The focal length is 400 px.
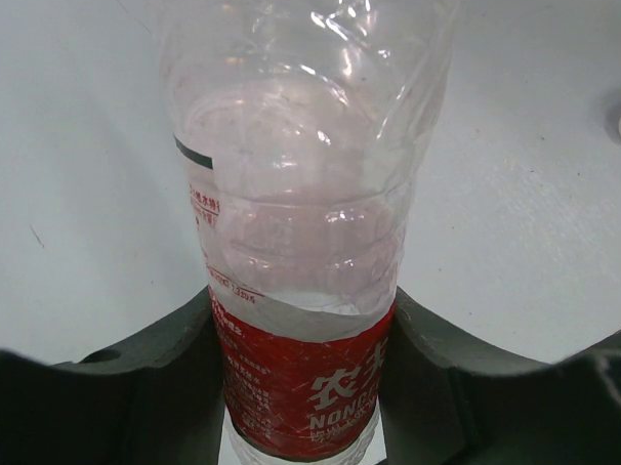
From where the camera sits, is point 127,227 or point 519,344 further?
point 127,227

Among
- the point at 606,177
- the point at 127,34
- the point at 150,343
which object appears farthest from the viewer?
the point at 127,34

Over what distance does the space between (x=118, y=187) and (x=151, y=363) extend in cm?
31.2

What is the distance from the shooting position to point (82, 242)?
13.80 inches

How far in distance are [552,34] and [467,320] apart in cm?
20.3

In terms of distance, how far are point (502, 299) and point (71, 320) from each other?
357mm

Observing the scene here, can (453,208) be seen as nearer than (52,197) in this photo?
Yes

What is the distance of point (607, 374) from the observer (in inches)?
1.31

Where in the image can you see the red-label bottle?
[296,189]

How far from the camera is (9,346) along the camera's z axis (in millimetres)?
369

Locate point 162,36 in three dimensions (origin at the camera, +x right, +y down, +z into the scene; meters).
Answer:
(-0.124, -0.164, 0.332)

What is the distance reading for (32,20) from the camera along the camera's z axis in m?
0.361

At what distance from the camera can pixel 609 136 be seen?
261mm

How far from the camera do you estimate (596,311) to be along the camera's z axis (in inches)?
10.42

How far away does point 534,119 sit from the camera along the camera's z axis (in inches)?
10.65

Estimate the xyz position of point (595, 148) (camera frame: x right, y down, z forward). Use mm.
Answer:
(189, -56, 263)

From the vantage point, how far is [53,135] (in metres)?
0.357

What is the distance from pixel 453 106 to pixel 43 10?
1.206 feet
